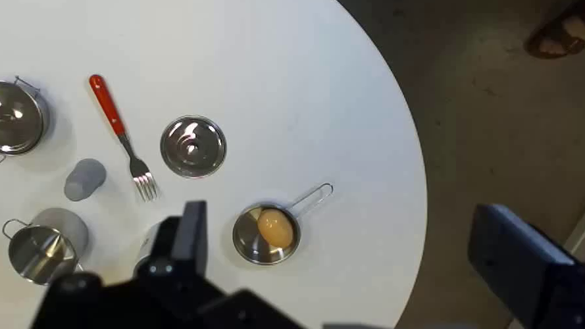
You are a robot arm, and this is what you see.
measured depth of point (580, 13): 50.1in
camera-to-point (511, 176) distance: 59.8in
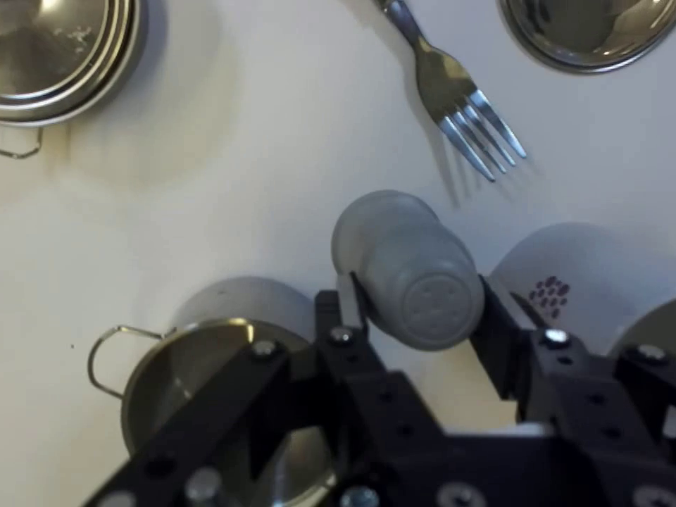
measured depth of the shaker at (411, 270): 5.6in
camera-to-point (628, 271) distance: 7.8in
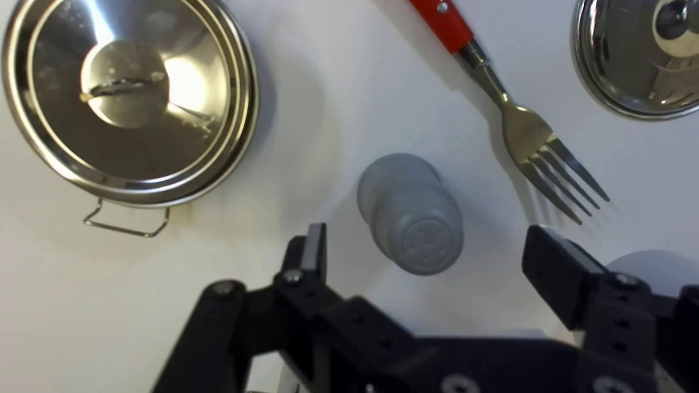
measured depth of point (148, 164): 6.7in
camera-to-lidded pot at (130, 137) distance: 6.6in
